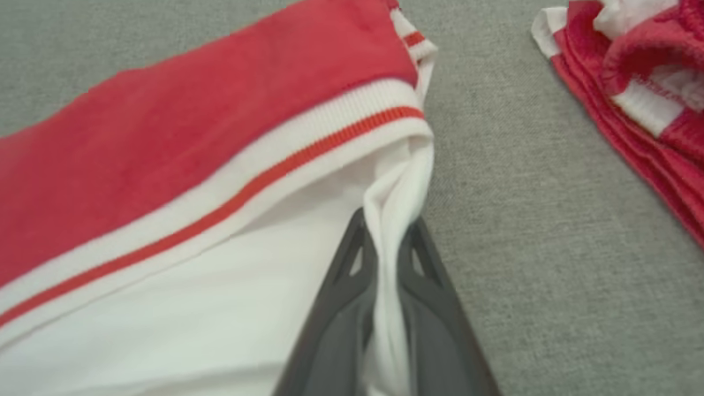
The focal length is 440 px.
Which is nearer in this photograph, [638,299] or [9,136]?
[638,299]

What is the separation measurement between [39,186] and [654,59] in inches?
7.92

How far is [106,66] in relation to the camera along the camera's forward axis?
0.611 ft

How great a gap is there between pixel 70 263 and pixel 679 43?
0.18m

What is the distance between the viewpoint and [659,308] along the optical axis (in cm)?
11.4

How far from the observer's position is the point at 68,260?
0.402ft

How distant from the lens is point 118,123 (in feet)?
0.48

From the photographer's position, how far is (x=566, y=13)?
16.9 centimetres

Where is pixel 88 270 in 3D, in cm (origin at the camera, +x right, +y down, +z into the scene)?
(-7.2, 2.0, 12.2)

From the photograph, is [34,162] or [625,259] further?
[34,162]

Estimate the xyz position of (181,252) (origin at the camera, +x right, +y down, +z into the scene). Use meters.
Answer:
(-0.047, 0.015, 0.124)

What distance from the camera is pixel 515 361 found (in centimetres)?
11.0

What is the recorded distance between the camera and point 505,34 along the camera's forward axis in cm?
18.3

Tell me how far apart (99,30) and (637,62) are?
225 millimetres

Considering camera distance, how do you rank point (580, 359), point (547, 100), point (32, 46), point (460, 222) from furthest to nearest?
point (32, 46), point (547, 100), point (460, 222), point (580, 359)

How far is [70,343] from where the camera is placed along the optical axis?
11.6 centimetres

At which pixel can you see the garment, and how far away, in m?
(71, 168), 0.141 m

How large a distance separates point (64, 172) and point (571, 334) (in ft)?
0.52
